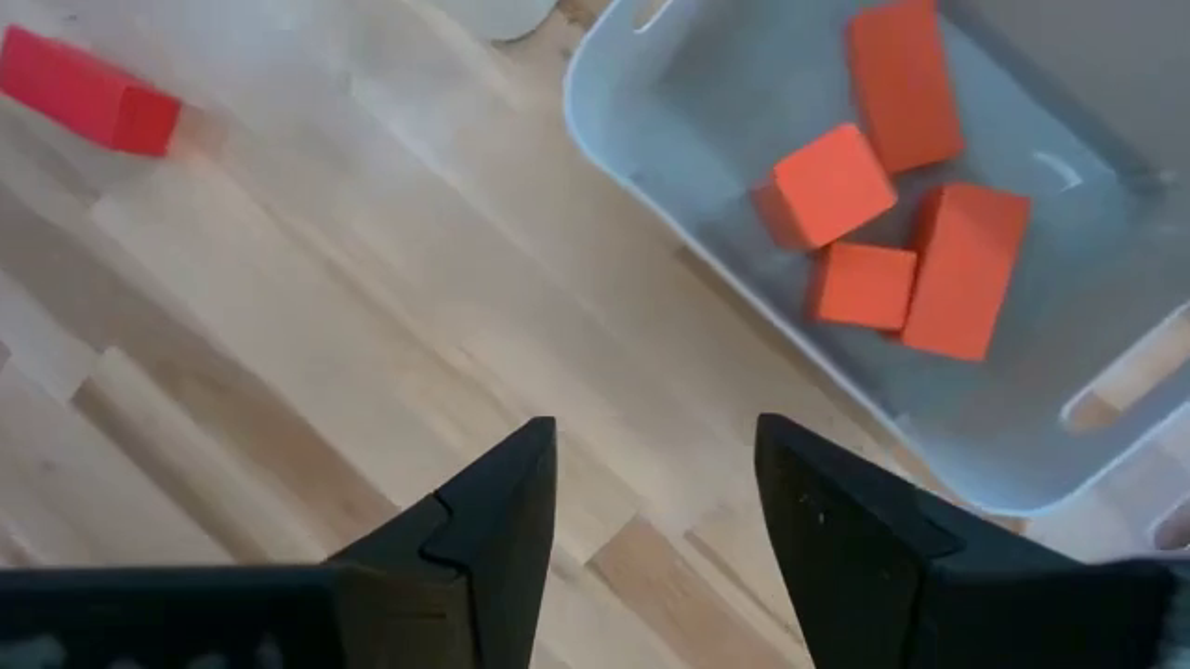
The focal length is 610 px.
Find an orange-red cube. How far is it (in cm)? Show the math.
Pixel: (973, 216)
Endpoints: (939, 351), (980, 186)
Span in pixels = √((980 - 939)² + (351 - 186)²) = 170 px
True span ≈ 6.0 cm
Depth = focal length × true span / span in pixels = 610 × 6.0 / 170 = 21.5 cm
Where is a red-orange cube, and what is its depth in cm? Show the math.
Pixel: (861, 285)
Endpoints: (855, 323), (867, 246)
Span in pixels = √((867 - 855)² + (323 - 246)²) = 78 px
True span ≈ 2.8 cm
Depth = focal length × true span / span in pixels = 610 × 2.8 / 78 = 21.9 cm
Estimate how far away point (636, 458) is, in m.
0.28
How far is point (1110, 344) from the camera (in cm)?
20.0
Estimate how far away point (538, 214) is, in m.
0.27
